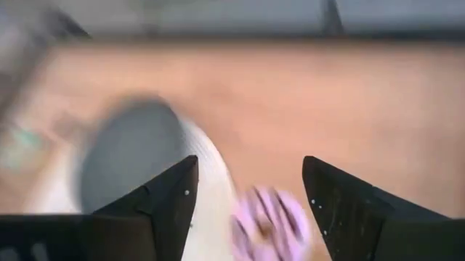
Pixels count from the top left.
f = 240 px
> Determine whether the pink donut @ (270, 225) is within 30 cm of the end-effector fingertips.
Yes
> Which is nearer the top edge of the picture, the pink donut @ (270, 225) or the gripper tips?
The gripper tips
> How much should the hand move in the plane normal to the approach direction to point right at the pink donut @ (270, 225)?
Right by 2.8 cm / down by 12.1 cm
